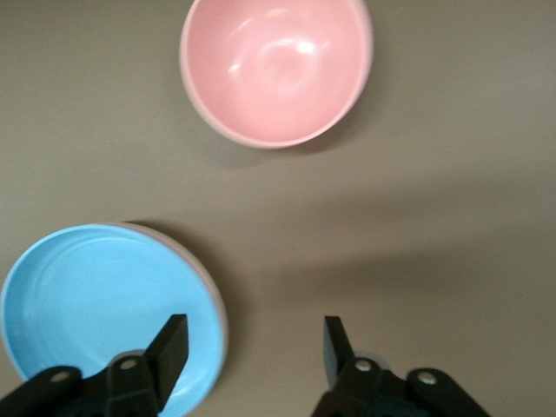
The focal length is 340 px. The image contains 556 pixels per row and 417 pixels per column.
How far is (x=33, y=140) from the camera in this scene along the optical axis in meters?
0.319

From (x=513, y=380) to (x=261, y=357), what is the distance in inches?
9.36

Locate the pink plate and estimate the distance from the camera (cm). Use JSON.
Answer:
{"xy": [215, 291], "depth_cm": 29.2}

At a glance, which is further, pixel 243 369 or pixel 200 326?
pixel 243 369

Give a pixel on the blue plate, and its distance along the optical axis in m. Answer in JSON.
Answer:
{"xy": [100, 307], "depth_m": 0.324}

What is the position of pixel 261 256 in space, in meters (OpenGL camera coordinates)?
(-0.017, -0.044, -0.316)

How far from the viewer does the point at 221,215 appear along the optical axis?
314mm

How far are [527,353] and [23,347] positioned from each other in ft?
1.536

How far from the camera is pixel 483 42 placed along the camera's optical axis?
27.8 cm

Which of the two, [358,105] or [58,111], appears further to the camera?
[58,111]

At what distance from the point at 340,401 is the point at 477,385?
0.999ft

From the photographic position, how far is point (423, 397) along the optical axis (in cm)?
9.6

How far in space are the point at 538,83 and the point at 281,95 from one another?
0.215 metres

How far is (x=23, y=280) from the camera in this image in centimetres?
29.9

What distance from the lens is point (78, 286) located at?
0.320m

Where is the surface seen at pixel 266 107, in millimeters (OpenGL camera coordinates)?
(-12, 87, -283)

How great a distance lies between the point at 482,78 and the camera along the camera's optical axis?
282 millimetres

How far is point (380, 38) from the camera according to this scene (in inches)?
11.19

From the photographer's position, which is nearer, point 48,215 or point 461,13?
point 461,13
